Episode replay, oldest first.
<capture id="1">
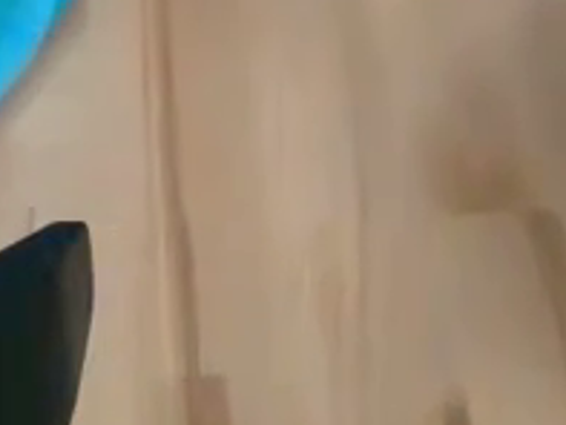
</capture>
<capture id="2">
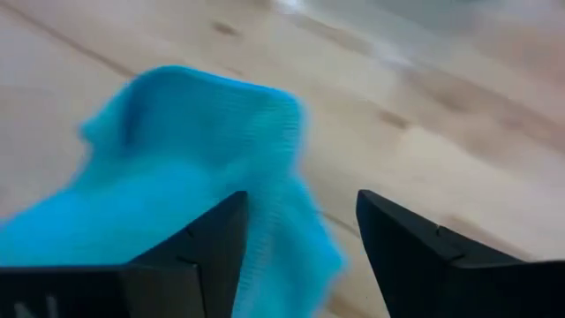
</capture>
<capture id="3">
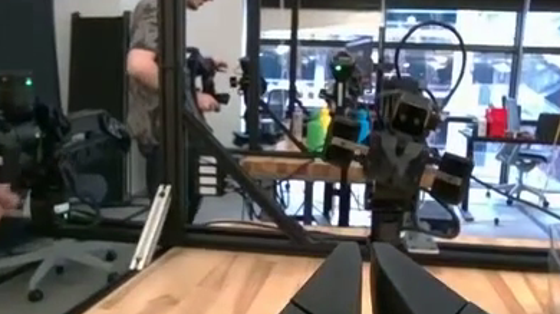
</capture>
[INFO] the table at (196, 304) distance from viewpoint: 590 millimetres
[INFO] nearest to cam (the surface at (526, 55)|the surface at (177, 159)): the surface at (177, 159)
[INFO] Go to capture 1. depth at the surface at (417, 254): 279 millimetres
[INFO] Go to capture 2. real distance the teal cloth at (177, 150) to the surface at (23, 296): 114 millimetres
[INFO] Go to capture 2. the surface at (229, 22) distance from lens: 223 millimetres
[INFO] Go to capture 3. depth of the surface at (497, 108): 3561 millimetres
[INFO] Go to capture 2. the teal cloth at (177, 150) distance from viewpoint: 146 millimetres
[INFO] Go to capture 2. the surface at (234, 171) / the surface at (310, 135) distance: 75 millimetres
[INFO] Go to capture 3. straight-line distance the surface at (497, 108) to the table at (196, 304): 3534 millimetres
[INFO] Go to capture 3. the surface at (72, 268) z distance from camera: 2754 millimetres
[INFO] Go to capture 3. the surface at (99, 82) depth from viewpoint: 2906 millimetres
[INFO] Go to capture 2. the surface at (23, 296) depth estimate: 36 millimetres
